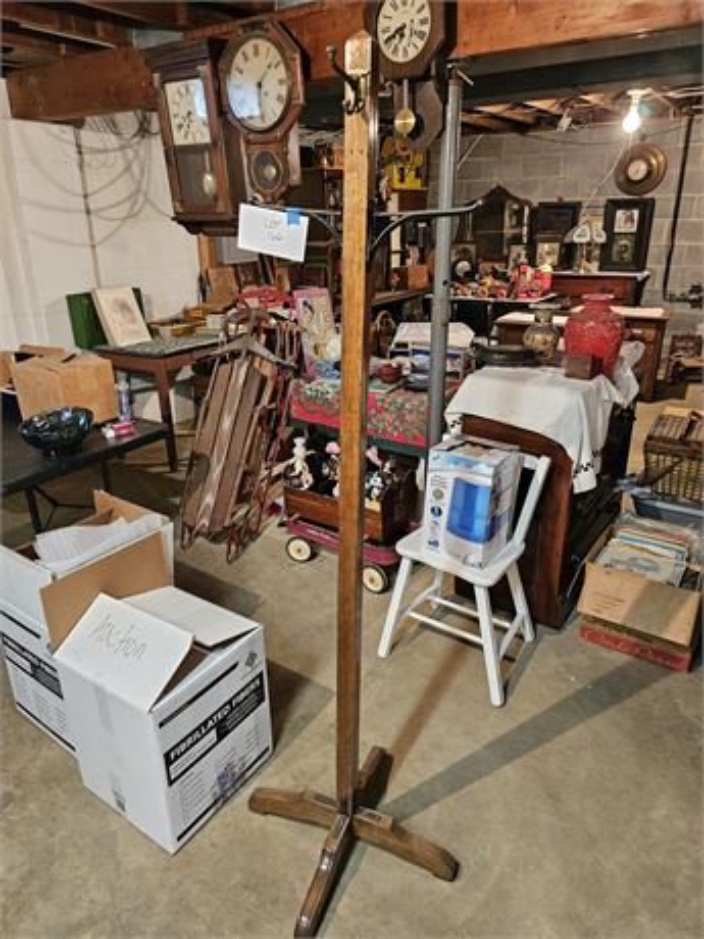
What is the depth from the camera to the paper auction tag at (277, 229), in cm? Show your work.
Opposite edges: (237, 228), (307, 238)
Physical span across the view: about 15.4 cm
Apparent span = sqrt((307 - 237)^2 + (238 - 228)^2) = 71 px
Focal length: about 630 px
Depth = focal length * physical span / apparent span = 630 * 15.4 / 71 = 136.6 cm
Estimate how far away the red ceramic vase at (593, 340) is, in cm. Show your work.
Opposite edges: (592, 294), (592, 374)
Physical span across the view: about 28.2 cm
Apparent span = 374 - 294 = 80 px
Depth = focal length * physical span / apparent span = 630 * 28.2 / 80 = 222.1 cm
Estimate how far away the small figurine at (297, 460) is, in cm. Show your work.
Opposite edges: (296, 437), (300, 489)
Physical span across the view: about 24.2 cm
Apparent span = sqrt((300 - 296)^2 + (489 - 437)^2) = 52 px
Depth = focal length * physical span / apparent span = 630 * 24.2 / 52 = 293.2 cm
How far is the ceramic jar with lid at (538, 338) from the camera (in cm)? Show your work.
Opposite edges: (548, 306), (539, 359)
Physical span across the view: about 21.0 cm
Apparent span = sqrt((548 - 539)^2 + (359 - 306)^2) = 54 px
Depth = focal length * physical span / apparent span = 630 * 21.0 / 54 = 245.0 cm
